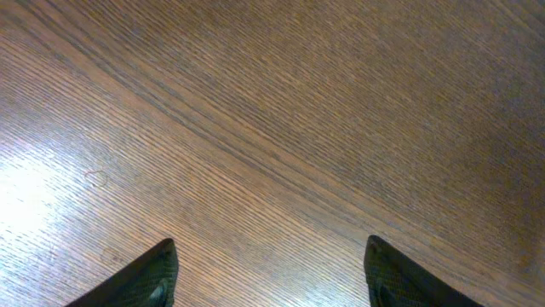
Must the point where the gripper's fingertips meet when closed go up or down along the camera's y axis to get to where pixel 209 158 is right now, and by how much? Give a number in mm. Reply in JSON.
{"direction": "up", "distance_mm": 31}

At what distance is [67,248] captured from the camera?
17.4cm

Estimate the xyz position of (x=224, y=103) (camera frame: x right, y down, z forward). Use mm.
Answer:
(-30, -31, 168)

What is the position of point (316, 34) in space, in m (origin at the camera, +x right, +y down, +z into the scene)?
(0.026, -0.072, 0.165)

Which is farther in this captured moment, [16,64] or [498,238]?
[498,238]

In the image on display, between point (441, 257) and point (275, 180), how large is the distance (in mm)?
124

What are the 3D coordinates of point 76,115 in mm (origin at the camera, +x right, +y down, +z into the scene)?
(-119, -23, 166)

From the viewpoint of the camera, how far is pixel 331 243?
180 mm

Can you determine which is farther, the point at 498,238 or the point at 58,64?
the point at 498,238

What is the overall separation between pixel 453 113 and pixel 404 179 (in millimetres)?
51

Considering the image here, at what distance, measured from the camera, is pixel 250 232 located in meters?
0.178

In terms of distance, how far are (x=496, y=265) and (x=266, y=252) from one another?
0.157m

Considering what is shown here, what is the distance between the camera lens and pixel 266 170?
0.174 metres

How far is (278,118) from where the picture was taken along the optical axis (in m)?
0.170

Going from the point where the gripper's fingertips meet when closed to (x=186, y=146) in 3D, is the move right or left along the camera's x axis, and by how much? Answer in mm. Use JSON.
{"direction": "left", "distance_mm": 53}

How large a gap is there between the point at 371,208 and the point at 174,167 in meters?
0.128

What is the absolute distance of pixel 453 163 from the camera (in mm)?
177

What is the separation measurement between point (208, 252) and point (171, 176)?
0.055m

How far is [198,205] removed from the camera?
6.87 inches

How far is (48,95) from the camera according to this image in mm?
164

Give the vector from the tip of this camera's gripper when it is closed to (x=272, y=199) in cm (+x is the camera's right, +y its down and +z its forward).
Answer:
(0.0, -0.5, 8.0)

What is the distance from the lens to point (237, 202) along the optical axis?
17.5 centimetres

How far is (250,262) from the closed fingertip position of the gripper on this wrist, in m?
0.093

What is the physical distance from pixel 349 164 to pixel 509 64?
118 mm
